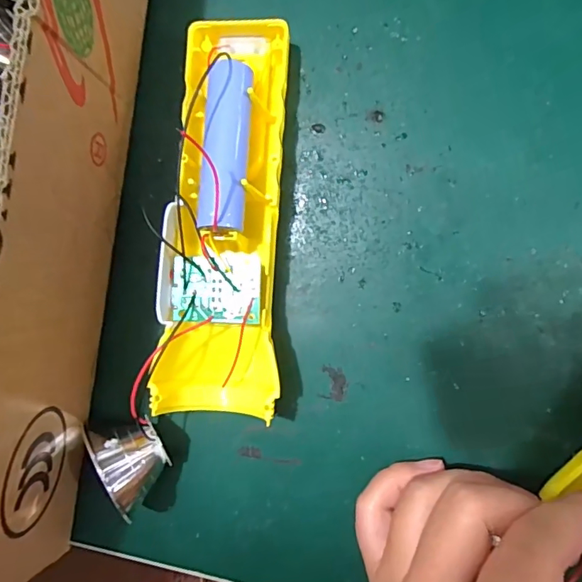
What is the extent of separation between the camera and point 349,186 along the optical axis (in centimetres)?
21.0

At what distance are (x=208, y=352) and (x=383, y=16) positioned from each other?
0.165 metres

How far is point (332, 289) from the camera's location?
21.1 cm

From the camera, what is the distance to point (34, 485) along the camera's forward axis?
0.182 m

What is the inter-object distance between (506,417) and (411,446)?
0.042 metres

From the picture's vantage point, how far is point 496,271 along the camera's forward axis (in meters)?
0.201

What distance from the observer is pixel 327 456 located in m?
0.210

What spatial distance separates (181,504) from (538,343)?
17.3cm

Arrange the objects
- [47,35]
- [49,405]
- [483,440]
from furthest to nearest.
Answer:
[483,440] > [49,405] > [47,35]

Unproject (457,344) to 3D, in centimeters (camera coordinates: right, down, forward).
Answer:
(7.1, 2.3, 20.4)

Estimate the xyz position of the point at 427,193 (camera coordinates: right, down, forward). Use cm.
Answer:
(5.9, -4.2, 20.5)

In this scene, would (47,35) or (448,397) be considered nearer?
(47,35)

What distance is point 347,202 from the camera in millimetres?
210

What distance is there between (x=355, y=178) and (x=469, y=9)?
85mm

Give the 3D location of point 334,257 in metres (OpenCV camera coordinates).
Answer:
(0.019, -0.015, 0.211)

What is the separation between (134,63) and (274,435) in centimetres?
17.6

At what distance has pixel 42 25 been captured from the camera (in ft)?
0.480

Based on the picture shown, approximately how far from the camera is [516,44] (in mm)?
199

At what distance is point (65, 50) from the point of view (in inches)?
6.27

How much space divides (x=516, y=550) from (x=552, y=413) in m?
0.073

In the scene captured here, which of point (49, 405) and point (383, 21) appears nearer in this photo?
point (49, 405)

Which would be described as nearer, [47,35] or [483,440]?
[47,35]

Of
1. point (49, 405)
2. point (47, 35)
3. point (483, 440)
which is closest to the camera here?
point (47, 35)
